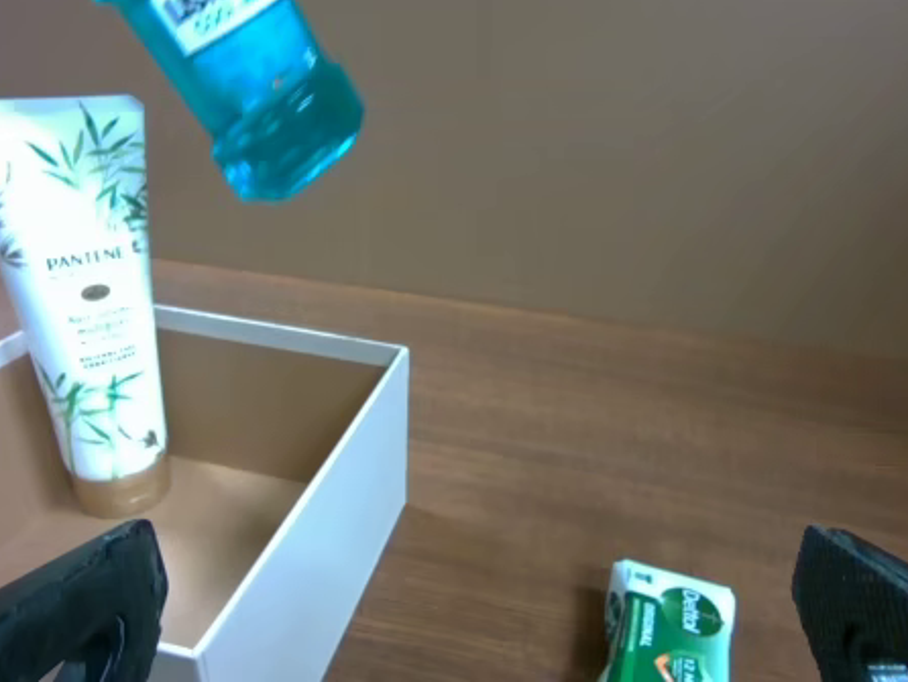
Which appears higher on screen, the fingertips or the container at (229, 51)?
The container at (229, 51).

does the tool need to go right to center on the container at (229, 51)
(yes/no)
No

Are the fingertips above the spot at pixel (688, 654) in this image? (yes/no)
Yes.

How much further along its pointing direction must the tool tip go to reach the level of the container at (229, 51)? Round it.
Approx. 0.22 m.

